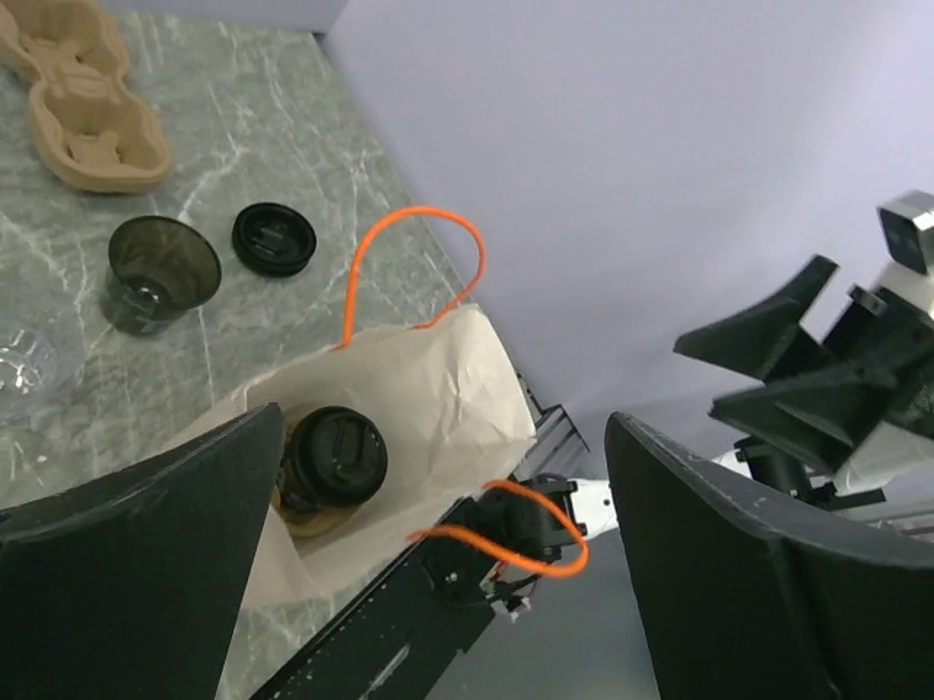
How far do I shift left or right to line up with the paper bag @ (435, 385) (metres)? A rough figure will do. From here, 0.02 metres to the left.
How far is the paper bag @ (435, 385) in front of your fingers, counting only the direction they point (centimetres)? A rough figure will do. Something like 20 centimetres.
